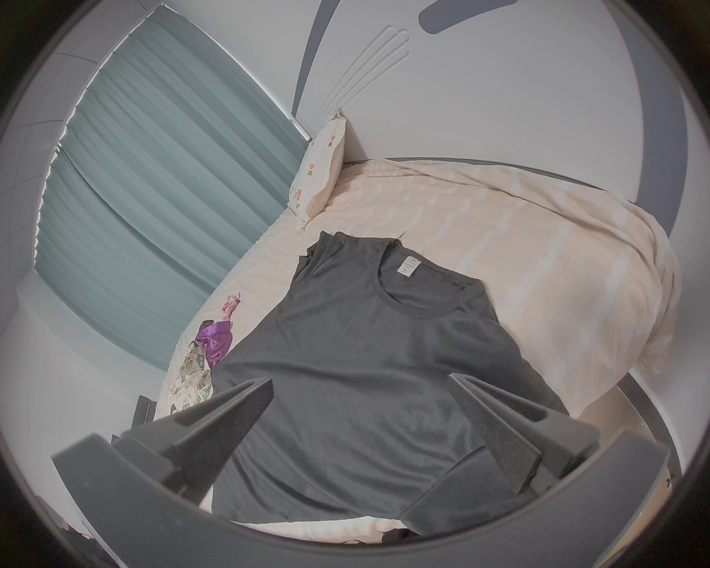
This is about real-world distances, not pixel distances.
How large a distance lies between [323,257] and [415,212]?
211mm

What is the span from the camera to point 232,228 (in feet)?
4.695

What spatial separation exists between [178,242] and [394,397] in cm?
196.0

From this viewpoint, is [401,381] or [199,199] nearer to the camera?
[401,381]

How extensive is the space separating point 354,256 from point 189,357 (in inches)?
23.42

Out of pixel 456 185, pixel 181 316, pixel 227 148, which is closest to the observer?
pixel 456 185

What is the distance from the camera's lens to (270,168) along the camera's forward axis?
4.352 feet

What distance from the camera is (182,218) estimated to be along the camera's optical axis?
1.204 m

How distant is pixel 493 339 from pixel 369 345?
138 mm

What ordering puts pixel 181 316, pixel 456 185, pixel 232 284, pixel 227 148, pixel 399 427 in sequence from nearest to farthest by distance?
pixel 399 427, pixel 456 185, pixel 232 284, pixel 227 148, pixel 181 316

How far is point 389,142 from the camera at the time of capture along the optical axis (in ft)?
1.523

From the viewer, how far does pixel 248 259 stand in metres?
1.038

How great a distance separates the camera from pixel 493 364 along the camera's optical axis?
13.5 cm

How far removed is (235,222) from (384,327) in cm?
167.7

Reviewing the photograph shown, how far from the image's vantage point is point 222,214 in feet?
4.392

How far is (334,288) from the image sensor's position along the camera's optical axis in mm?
347

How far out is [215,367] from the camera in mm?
468

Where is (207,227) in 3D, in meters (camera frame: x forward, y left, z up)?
(1.330, 1.230, 0.477)

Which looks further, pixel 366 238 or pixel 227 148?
pixel 227 148

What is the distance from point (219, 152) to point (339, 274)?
1.577 m

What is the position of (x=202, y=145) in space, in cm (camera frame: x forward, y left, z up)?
(99.7, 114.2, 104.4)

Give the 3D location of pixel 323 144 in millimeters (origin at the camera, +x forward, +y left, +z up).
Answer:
(584, 107, 493)

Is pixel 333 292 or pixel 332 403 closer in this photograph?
pixel 332 403
